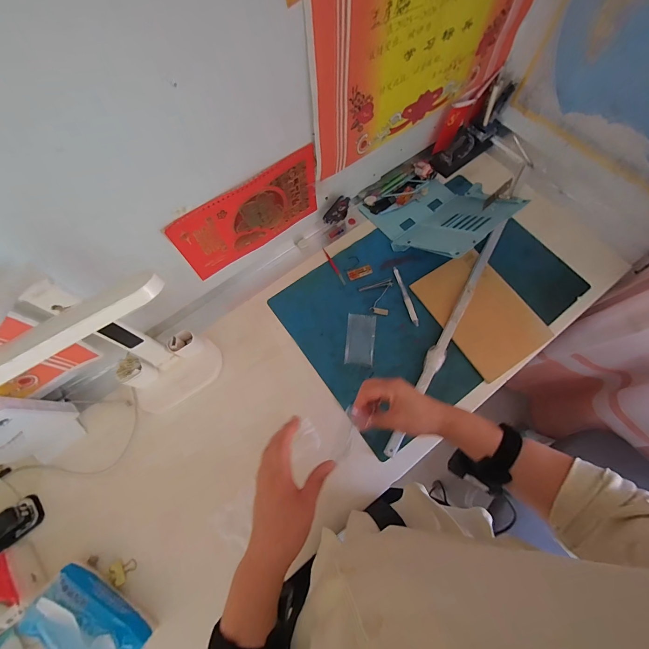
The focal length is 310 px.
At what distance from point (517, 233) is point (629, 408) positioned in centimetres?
56.1

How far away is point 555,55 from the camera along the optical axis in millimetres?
603

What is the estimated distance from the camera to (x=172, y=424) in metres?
0.56

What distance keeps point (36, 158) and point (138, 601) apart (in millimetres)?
741

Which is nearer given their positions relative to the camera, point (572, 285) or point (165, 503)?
point (165, 503)

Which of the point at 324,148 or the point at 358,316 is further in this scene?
the point at 358,316

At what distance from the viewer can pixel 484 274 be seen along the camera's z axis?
0.66 metres

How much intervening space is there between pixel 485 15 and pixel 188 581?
3.476 ft

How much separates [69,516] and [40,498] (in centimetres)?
5.9

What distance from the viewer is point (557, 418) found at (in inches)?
44.02

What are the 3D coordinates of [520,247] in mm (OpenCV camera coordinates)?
(419, -164, 664)

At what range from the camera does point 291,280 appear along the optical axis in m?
0.68

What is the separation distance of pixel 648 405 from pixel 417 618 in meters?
0.90

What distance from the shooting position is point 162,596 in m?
0.50

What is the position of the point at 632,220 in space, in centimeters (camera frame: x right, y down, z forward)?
(64.8, -21.9, 65.2)

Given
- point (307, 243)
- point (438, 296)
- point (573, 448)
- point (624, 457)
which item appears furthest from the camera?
point (573, 448)

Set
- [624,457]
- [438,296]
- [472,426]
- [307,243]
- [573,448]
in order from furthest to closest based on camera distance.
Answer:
[573,448]
[624,457]
[307,243]
[438,296]
[472,426]

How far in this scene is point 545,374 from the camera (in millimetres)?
1122

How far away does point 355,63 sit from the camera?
1.450 ft

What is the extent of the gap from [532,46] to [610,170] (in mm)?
292

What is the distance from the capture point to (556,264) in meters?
0.66

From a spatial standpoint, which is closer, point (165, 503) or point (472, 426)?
point (472, 426)

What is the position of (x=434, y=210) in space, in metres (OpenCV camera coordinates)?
(0.252, -0.262, 0.714)
